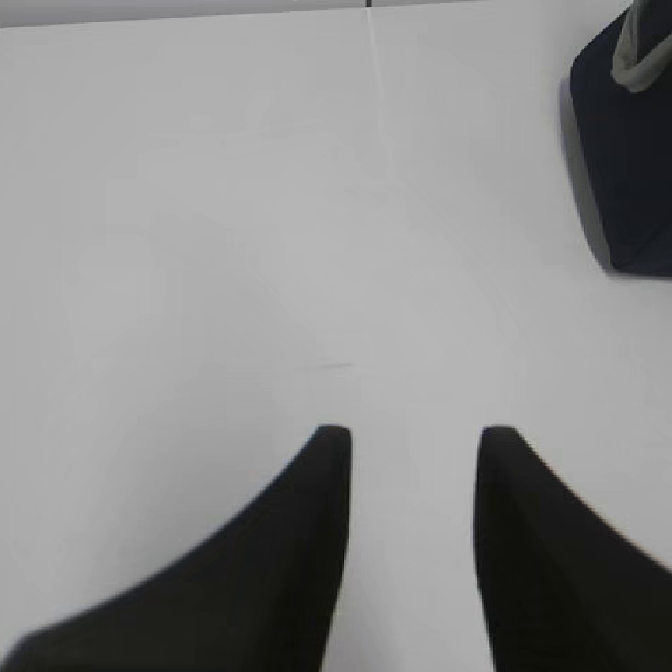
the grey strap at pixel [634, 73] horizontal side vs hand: right
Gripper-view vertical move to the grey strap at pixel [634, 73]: up
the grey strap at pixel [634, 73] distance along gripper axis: 15.3 inches
